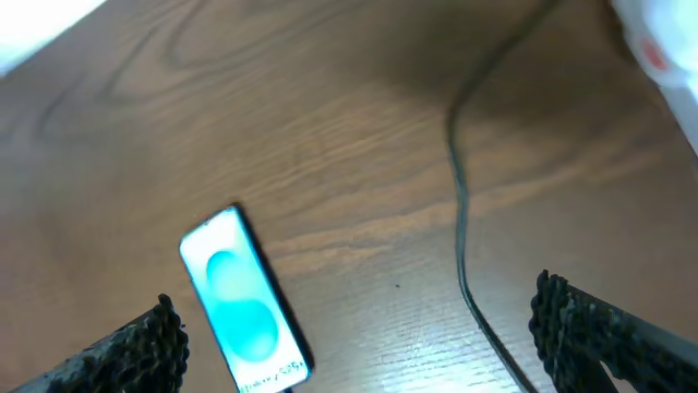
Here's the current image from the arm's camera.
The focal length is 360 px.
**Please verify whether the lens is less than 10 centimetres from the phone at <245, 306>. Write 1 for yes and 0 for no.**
0

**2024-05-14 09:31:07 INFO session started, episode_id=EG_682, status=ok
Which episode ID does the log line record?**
The log line records the episode ID EG_682.

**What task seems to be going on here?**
Possibly reaching for something on a table

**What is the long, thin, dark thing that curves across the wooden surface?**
A cable

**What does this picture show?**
A brown wooden surface seen from above, with a small light-blue and white rectangular object, a dark cable, a blurred white object at the upper right, and two dark textured gripper fingers at the lower edges.

